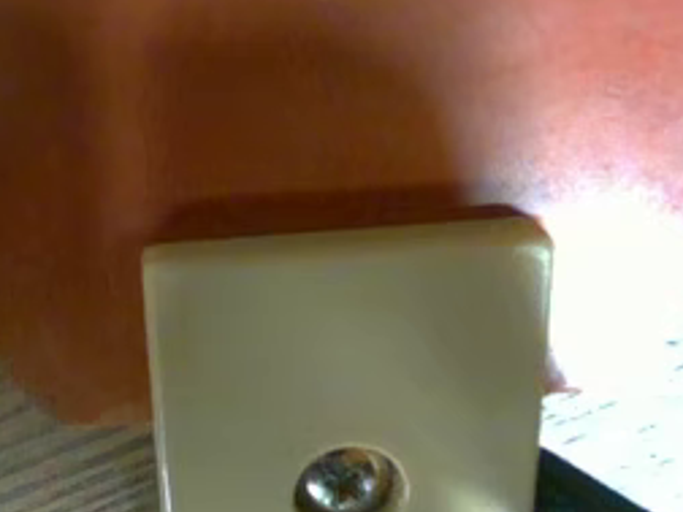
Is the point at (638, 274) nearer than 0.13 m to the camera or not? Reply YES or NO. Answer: YES
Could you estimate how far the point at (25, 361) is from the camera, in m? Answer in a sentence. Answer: Measured from the camera, the point at (25, 361) is 0.085 m away.
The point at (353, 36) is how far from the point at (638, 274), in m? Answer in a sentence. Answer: The distance separating the point at (638, 274) and the point at (353, 36) is roughly 0.038 m.
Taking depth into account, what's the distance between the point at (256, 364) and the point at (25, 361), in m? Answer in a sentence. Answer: In the real scene, the point at (256, 364) and the point at (25, 361) are separated by 0.026 m, point to point.
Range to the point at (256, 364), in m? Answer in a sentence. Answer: The point at (256, 364) sits 0.076 m from the camera.
